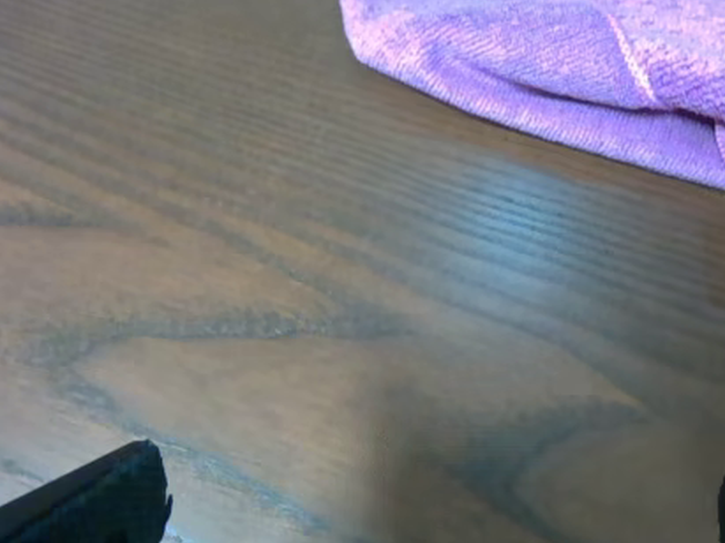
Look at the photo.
How much lateral travel brings the tool tip in line with the purple cloth at [657, 60] (inches)? No need to be exact. Number only. Use signs: + is right.
3

How far ahead of the fingertips, in the direction they point, is the purple cloth at [657, 60] (inches)? No need to be exact. Number only.
5

